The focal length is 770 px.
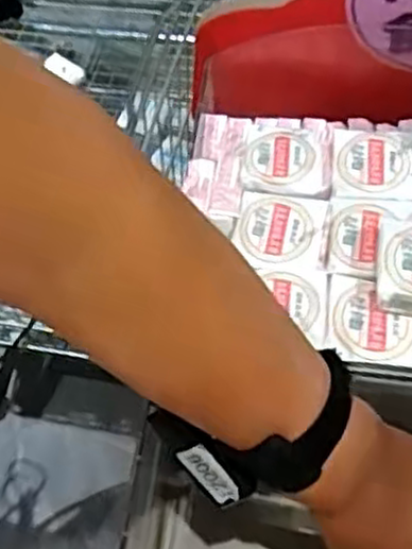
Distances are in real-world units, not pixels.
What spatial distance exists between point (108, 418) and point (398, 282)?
0.885 m

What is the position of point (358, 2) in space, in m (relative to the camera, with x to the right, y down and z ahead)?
(0.124, -0.219, 0.599)

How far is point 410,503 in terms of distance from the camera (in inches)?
17.24

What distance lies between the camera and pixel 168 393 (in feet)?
1.180

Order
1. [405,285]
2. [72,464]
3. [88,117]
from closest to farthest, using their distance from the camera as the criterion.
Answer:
[88,117] → [405,285] → [72,464]

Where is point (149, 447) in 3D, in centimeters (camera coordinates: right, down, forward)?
(-4.7, 14.0, 65.7)

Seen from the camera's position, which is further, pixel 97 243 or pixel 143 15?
pixel 143 15

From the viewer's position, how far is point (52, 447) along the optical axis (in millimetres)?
1280

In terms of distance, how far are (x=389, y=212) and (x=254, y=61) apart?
0.766ft

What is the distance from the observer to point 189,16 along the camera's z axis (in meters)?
1.159

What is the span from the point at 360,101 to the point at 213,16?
0.192 meters

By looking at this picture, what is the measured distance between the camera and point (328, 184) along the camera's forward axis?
0.556 metres

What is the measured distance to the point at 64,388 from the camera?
52.10 inches

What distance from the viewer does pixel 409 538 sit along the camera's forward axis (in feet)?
1.448

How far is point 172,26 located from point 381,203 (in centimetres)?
73.0

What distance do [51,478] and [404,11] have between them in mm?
938

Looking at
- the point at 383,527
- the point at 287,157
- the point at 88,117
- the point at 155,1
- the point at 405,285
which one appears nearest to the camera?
the point at 88,117

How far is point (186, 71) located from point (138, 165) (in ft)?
3.139

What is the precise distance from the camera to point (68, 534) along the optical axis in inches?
48.23

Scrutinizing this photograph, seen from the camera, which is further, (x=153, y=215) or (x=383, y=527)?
(x=383, y=527)

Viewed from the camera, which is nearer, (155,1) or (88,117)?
(88,117)

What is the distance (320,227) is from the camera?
0.545m

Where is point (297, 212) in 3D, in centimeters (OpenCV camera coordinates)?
(6.5, -4.4, 54.8)
